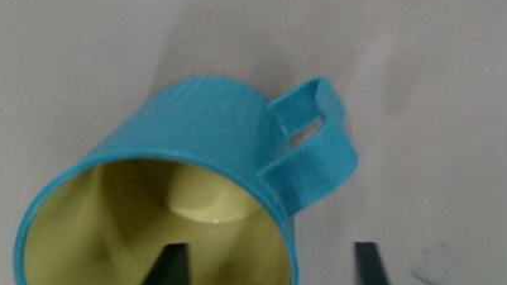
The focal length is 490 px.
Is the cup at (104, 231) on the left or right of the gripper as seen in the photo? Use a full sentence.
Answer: Relative to the end effector, the cup falls on the left.
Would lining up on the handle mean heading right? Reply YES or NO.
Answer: YES
